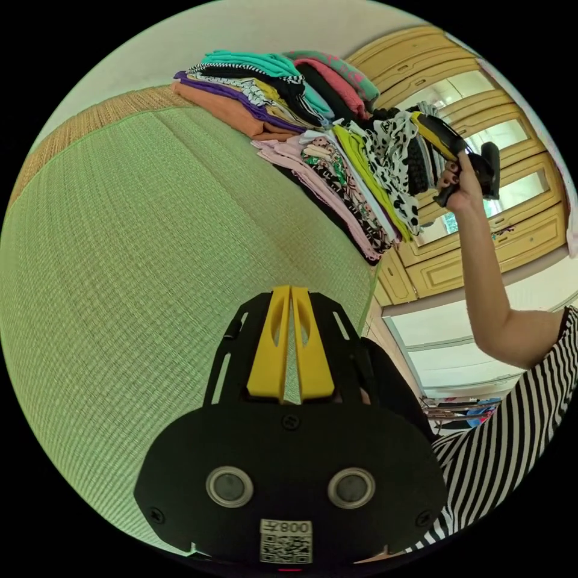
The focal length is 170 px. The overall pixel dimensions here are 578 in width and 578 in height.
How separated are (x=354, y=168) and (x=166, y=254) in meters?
0.488

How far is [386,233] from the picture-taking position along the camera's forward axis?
0.447 m

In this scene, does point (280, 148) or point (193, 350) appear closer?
point (193, 350)

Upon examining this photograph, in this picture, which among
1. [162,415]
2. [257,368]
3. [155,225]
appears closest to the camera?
[257,368]

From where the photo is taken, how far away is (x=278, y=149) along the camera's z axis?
395 mm

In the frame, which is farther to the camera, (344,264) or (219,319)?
(344,264)

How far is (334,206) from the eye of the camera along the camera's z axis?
0.457m

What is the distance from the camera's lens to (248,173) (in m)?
0.357

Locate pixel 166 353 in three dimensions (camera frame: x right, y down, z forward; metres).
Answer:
(-0.194, 0.093, 0.211)

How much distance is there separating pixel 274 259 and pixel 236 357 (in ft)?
0.956

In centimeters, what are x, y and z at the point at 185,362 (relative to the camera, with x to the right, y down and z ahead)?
(-16.6, 10.8, 22.2)

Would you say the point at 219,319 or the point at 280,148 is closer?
the point at 219,319

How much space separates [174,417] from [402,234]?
0.668 meters

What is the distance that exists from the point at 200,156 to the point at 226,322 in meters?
0.394

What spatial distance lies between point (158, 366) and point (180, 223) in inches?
9.75

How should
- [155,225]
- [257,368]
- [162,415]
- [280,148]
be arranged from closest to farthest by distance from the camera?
1. [257,368]
2. [162,415]
3. [155,225]
4. [280,148]

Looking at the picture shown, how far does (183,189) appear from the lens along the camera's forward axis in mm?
263

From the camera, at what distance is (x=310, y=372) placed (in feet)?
0.225

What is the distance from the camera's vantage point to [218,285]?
0.277 meters

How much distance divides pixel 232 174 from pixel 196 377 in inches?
16.96

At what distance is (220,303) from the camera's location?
27.3 cm

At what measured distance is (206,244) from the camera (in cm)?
27.6

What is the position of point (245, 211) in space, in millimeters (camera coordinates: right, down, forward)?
(-98, -177, 334)
